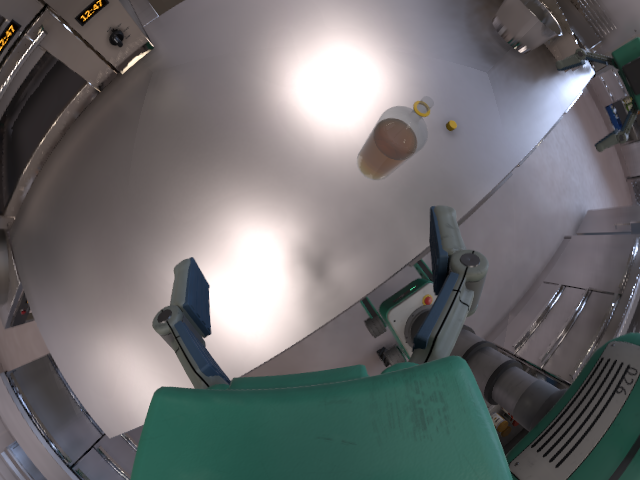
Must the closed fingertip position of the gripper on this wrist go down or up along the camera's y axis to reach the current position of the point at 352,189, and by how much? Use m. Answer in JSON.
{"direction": "up", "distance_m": 0.084}

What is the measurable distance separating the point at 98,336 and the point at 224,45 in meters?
0.669

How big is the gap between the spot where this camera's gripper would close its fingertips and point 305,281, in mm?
257

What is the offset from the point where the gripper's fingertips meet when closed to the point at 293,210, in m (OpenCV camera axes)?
(-0.035, -0.050, 0.249)

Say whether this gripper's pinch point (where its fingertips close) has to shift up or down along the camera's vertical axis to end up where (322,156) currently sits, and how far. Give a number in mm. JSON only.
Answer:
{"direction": "up", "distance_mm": 138}

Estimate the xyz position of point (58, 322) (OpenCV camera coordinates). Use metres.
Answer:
(-0.658, 0.208, 0.344)

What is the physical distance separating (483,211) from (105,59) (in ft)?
6.057

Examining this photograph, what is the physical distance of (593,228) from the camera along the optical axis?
45.75 inches

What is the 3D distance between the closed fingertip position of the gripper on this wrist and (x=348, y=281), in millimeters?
264

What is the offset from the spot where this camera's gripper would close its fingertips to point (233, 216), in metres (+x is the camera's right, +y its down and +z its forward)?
(-0.130, -0.042, 0.244)

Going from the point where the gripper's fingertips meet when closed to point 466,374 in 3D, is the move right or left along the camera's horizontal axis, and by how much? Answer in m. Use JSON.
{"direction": "right", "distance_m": 0.031}

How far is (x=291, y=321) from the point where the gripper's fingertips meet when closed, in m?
0.280

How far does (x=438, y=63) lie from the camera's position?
0.391 m

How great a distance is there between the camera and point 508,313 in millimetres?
1322

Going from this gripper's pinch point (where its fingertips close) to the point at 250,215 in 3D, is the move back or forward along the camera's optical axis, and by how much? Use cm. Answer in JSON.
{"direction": "forward", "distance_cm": 24.5}

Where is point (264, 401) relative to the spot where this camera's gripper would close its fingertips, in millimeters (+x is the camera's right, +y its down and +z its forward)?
(-5, 25, -88)

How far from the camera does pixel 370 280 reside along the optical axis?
15.01 inches

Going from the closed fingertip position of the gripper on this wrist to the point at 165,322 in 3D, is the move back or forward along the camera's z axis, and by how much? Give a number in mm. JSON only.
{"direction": "back", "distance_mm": 45}

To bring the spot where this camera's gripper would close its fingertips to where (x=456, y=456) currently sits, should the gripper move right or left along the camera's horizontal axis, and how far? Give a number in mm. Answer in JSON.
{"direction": "right", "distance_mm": 26}

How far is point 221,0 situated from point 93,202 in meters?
0.558
